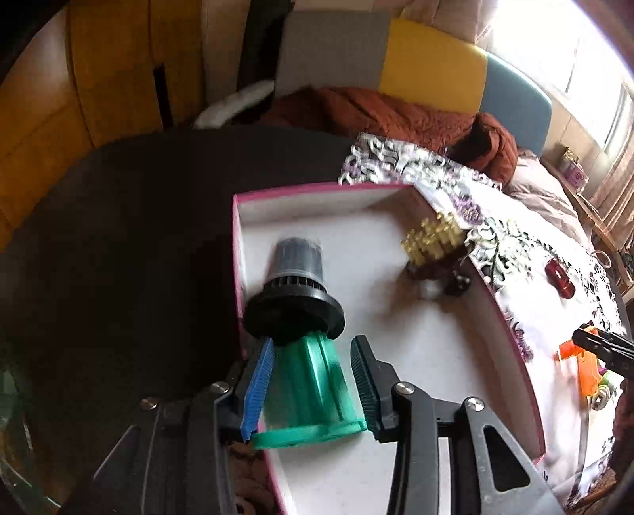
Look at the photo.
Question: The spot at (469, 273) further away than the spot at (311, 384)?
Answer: Yes.

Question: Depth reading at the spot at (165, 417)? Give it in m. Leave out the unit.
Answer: 0.06

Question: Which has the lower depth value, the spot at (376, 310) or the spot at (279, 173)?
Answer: spot at (376, 310)

